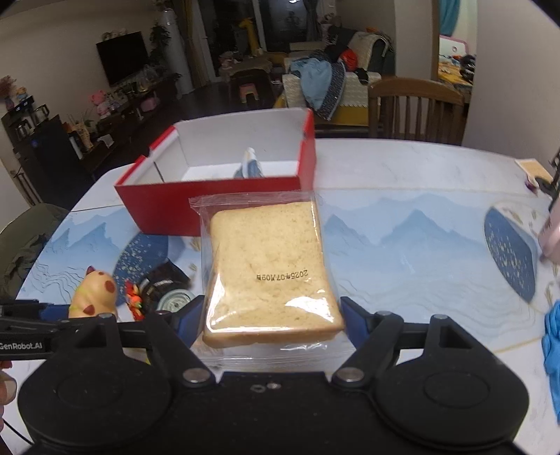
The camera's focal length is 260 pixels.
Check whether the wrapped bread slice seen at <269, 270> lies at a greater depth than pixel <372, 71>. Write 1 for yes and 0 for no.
0
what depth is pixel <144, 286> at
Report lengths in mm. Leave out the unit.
297
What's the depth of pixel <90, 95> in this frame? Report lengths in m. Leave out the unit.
2.18
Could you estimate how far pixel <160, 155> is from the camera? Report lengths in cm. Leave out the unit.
43
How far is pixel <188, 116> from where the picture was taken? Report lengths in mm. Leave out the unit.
2960
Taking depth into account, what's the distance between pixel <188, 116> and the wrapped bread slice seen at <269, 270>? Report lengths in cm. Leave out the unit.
342
